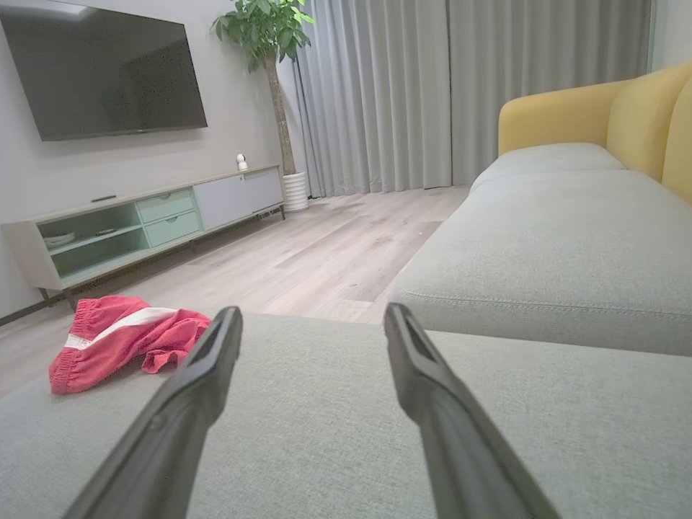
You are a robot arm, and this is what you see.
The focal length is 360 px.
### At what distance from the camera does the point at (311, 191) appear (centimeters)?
445.0 cm

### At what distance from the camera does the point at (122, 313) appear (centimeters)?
42.2 cm

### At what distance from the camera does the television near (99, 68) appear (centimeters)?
206.1 cm

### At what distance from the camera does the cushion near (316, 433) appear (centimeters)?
26.7 cm

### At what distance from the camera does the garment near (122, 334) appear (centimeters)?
39.1 cm

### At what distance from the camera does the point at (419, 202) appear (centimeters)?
315.5 cm

